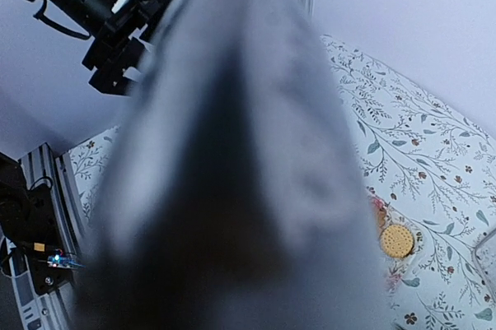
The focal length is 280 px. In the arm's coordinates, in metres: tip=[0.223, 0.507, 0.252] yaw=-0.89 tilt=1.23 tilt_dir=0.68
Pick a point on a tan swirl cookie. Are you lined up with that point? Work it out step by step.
Tan swirl cookie: pixel (396, 238)
Spot straight below the gripper: (270, 329)
Offset right in the picture ≈ 0.170 m
Offset up in the picture ≈ 0.100 m
Picture right, in the arm's axes = (cos(yaw), sin(yaw)) = (cos(-0.89), sin(-0.89)) = (0.629, -0.777)
Picture up, in the arm's axes = (-sin(yaw), cos(yaw)) = (0.777, 0.629)
Move = offset right × picture right + offset up × picture up = 0.170 × (0.629, -0.777) + 0.100 × (0.777, 0.629) = (0.185, -0.069) m
Goal = tip + move = (0.223, 0.507) + (0.185, -0.069) = (0.408, 0.438) m
Distance to move = √(0.185² + (-0.069)²) = 0.197 m
Lined up (within 0.02 m)? 0.197 ≥ 0.02, so no
